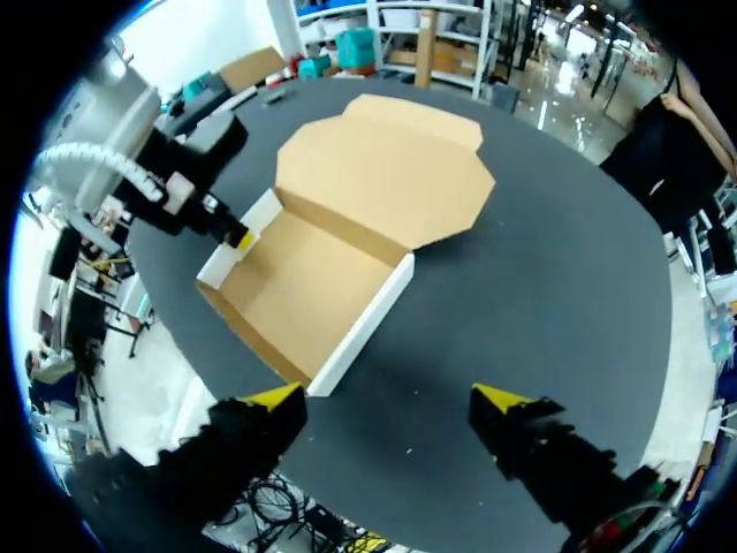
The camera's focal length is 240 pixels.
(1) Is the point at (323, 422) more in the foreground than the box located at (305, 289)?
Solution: Yes.
